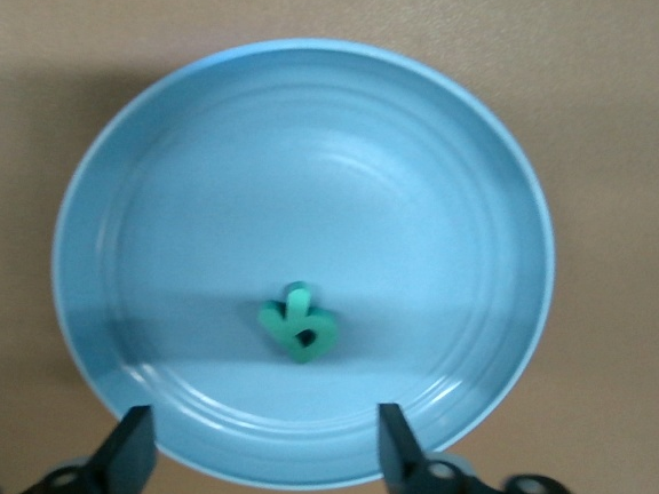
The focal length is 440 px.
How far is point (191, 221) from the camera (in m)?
0.184
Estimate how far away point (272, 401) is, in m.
0.216
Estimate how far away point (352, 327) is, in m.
0.203
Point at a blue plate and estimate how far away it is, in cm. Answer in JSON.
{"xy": [332, 166], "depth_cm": 17.7}
